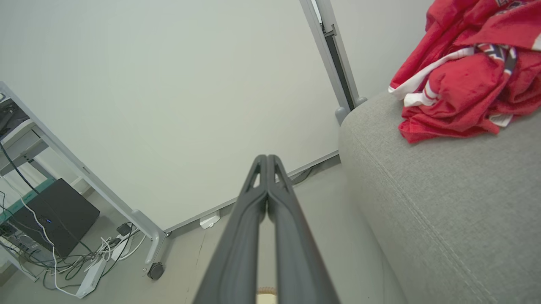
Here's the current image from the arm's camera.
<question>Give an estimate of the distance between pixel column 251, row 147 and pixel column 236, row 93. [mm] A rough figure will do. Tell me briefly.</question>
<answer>Looks like 211 mm.</answer>
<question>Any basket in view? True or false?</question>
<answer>False</answer>
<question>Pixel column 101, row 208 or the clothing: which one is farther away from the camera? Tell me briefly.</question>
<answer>It would be pixel column 101, row 208.</answer>
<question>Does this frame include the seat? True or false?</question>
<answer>True</answer>
